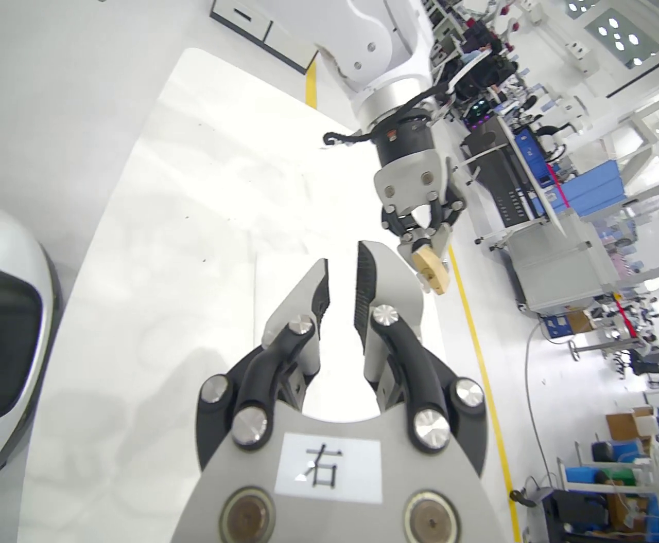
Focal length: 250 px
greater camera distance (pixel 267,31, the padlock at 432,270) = pixel 267,31
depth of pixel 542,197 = 2.20 metres
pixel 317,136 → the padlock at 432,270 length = 0.46 metres
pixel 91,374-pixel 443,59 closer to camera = pixel 91,374
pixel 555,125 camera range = 2.97 metres
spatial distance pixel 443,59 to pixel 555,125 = 2.51 metres
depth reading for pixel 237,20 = 1.78 metres
